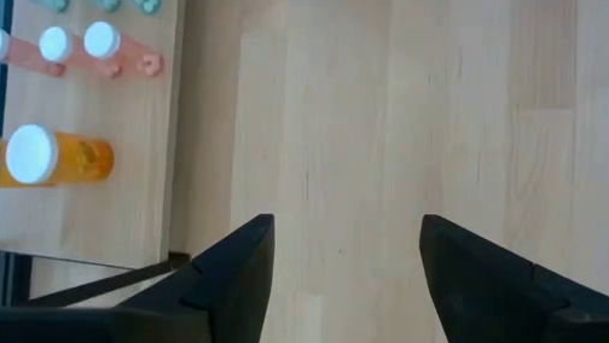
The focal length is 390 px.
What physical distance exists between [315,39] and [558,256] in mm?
264

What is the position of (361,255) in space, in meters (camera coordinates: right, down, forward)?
(0.049, 0.071, 0.330)

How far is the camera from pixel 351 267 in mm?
332

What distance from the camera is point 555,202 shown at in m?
0.29

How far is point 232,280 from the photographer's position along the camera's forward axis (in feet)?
0.23

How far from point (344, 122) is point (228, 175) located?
120 mm

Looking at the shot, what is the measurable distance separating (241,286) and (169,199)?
0.957ft

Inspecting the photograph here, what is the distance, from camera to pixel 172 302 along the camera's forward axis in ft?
0.20

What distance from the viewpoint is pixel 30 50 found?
34.7cm

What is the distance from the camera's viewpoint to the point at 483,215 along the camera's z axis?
0.30 m

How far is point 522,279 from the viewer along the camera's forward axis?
6.7 centimetres

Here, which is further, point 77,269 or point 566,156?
point 77,269

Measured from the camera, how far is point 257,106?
1.199ft

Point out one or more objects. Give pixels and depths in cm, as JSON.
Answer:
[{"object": "shelf", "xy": [91, 202], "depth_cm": 36.2}]

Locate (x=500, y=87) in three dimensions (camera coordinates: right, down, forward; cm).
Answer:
(15.5, -6.6, 30.4)

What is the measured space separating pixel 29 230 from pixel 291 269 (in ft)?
0.85

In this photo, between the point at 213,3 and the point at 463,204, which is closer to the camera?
the point at 463,204

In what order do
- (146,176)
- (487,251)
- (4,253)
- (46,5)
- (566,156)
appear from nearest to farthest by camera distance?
(487,251)
(566,156)
(146,176)
(46,5)
(4,253)
